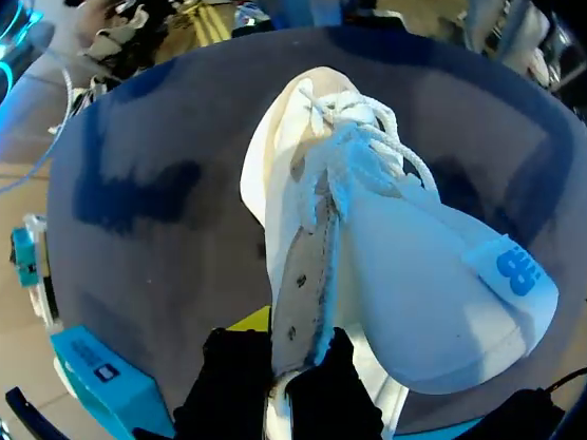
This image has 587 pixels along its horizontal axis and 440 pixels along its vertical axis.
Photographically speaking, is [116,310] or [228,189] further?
[116,310]

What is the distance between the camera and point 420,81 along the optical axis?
20.7 centimetres

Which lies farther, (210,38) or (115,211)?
(210,38)

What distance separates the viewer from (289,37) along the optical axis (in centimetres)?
24.0

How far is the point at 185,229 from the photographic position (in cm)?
27.7

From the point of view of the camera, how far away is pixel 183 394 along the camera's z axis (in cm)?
30.1

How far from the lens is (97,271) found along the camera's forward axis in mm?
340

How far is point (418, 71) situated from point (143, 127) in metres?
0.432

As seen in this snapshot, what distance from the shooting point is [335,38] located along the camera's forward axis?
0.227 meters

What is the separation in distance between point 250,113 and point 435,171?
23.1 centimetres

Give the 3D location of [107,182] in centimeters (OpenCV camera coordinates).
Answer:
(-36.5, -7.7, 32.2)

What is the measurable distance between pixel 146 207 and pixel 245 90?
9.05 inches

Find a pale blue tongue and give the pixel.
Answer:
(440, 291)

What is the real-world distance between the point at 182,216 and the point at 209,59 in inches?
9.91

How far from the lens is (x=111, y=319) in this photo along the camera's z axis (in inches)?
13.28

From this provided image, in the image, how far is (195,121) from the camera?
0.271m

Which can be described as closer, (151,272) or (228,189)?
(228,189)

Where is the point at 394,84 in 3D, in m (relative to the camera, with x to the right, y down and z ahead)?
(0.125, -0.163, 0.215)
